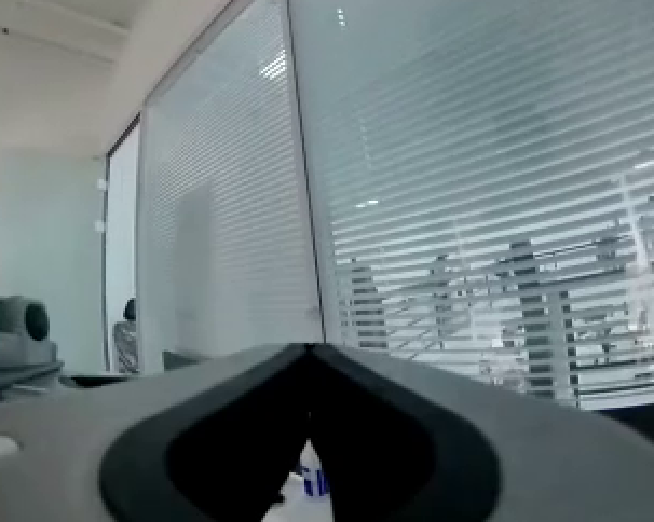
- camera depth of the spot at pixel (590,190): 37.9cm
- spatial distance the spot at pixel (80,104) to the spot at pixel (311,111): 223.3cm
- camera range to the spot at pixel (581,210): 39.1cm
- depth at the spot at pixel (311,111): 70.2cm
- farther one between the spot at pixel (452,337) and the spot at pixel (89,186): the spot at pixel (89,186)
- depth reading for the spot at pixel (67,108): 177.5cm
